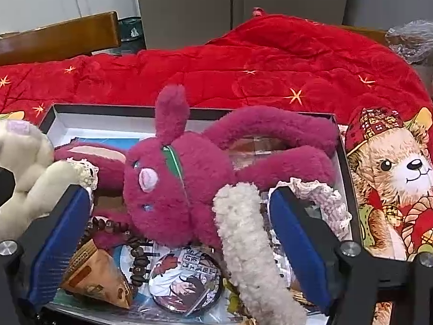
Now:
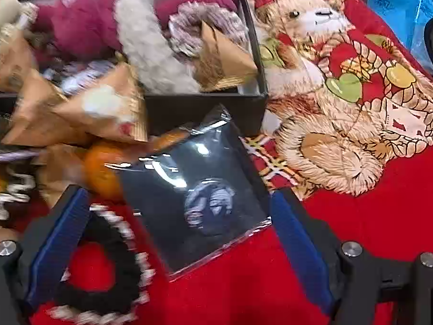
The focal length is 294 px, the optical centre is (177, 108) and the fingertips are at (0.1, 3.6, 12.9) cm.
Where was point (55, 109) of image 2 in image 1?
out of view
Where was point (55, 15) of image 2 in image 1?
[129, 196]
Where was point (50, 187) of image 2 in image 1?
out of view
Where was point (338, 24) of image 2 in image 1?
[427, 182]
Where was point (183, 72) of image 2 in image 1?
[299, 314]
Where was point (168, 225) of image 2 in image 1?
out of view
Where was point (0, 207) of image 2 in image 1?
out of view
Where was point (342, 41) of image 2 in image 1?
[428, 206]
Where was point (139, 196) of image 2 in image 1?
out of view
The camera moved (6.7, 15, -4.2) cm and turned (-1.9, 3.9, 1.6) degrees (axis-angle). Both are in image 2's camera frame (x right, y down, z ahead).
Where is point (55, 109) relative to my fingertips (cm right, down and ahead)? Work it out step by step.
In image 1: out of view, so can't triangulate
Depth by eye ~ 15.3 cm
Right of the camera ~ -6.8 cm
Down from the camera ~ 0.1 cm
From the fingertips = (right, down, depth) - fingertips = (-6.8, 0.1, 15.3) - (0.1, 3.6, 12.9) = (-6.9, -3.5, 2.4) cm
Between the fingers? no
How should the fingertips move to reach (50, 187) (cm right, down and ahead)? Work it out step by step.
In image 1: out of view, so can't triangulate
Depth by eye ~ 15.9 cm
Right of the camera ~ -7.6 cm
Down from the camera ~ 4.7 cm
From the fingertips = (right, down, depth) - fingertips = (-7.6, 4.7, 15.9) - (0.1, 3.6, 12.9) = (-7.7, 1.1, 3.0) cm
Between the fingers? no
